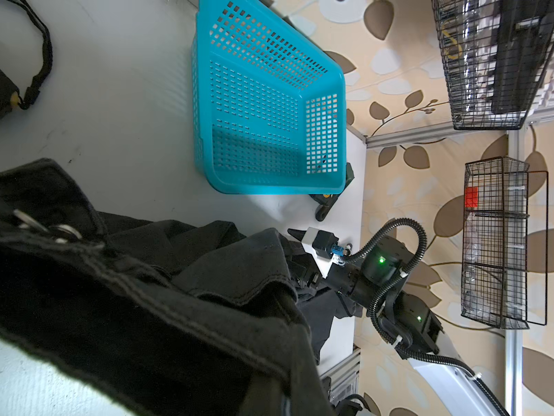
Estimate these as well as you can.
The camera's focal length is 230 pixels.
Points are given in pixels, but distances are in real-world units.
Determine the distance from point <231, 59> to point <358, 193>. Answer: Around 57.4 cm, point to point.
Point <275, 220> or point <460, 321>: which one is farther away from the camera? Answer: I think point <460, 321>.
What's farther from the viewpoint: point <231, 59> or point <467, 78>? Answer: Point <231, 59> is further.
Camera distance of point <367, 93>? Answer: Around 61.5 cm.
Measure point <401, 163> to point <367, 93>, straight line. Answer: Around 31.8 cm, point to point.
